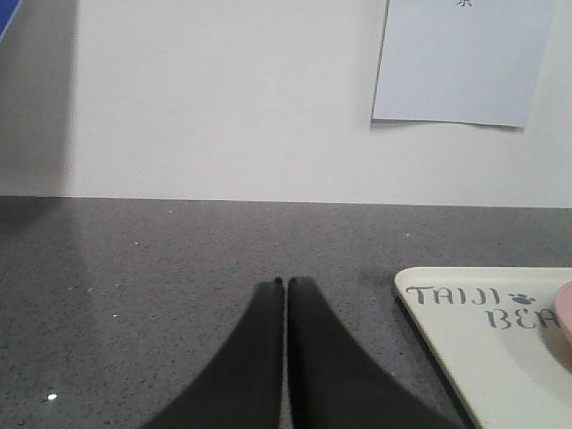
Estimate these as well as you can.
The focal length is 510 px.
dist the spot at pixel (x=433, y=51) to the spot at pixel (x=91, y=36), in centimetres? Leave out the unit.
42.3
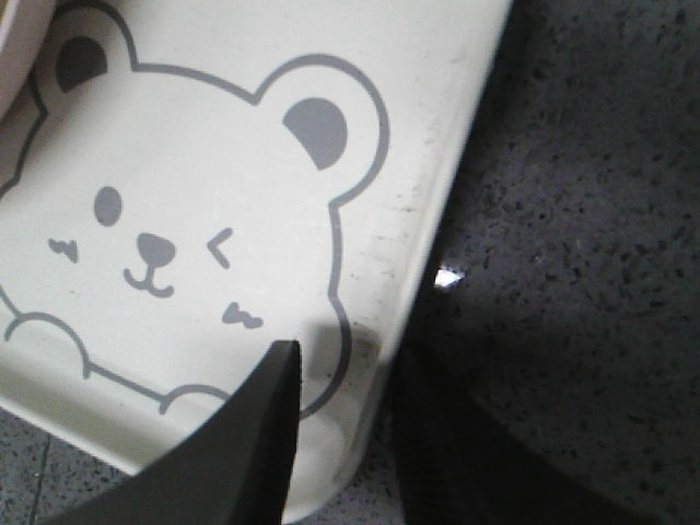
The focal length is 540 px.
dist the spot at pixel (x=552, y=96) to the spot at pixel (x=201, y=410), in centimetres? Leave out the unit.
11.4
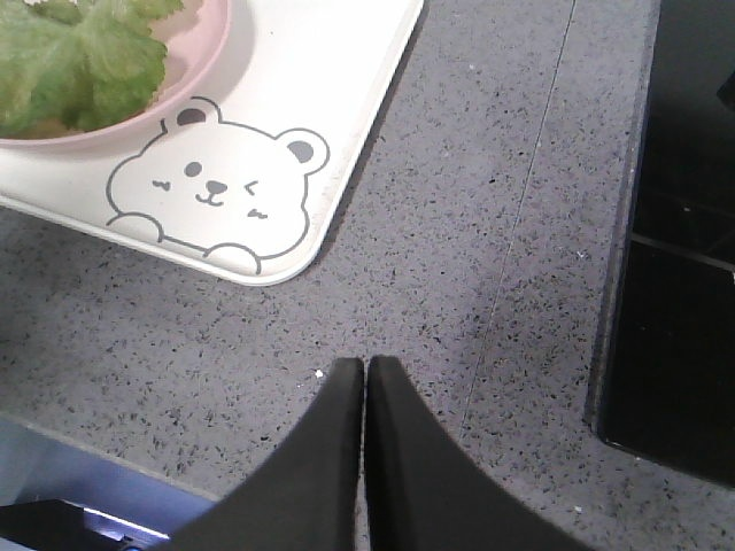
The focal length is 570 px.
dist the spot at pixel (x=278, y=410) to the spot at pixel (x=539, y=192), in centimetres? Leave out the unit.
19.0
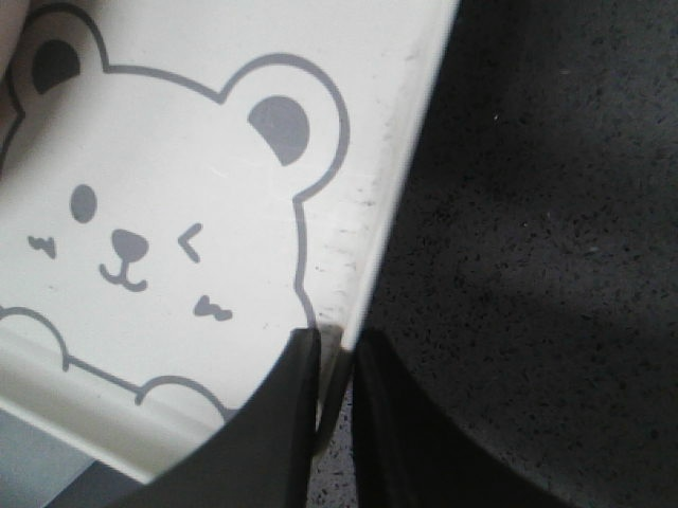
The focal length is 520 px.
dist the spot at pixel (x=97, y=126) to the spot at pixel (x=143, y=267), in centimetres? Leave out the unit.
4.2
